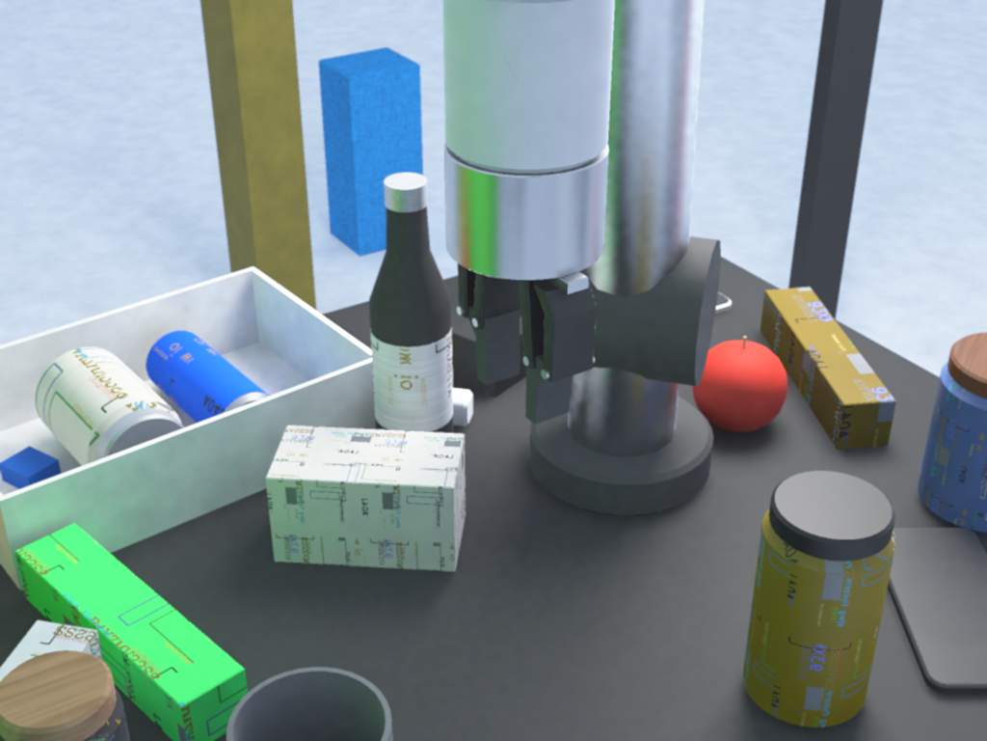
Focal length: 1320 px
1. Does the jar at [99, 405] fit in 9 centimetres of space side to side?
yes
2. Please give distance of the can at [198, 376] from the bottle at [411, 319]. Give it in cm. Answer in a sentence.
The 3D distance between the can at [198, 376] and the bottle at [411, 319] comes to 20.3 centimetres.
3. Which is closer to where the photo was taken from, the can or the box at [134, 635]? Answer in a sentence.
Of the can and the box at [134, 635], the one in front from the camera's view is the box.
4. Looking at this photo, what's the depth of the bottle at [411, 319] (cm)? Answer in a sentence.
In this image, the depth of the bottle at [411, 319] is roughly 94.4 centimetres.
